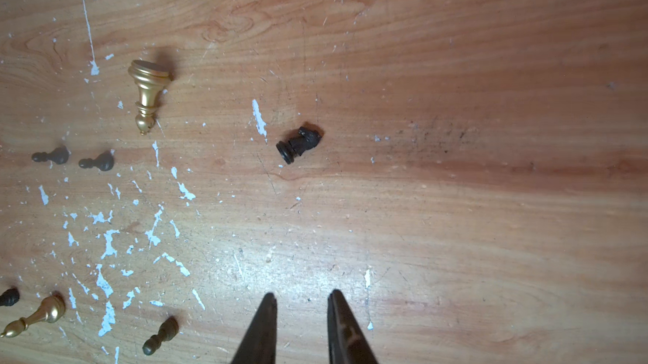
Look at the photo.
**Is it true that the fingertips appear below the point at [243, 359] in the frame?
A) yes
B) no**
B)

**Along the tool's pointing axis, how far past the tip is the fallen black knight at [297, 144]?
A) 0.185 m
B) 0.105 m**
B)

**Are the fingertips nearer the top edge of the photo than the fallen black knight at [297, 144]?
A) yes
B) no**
B)

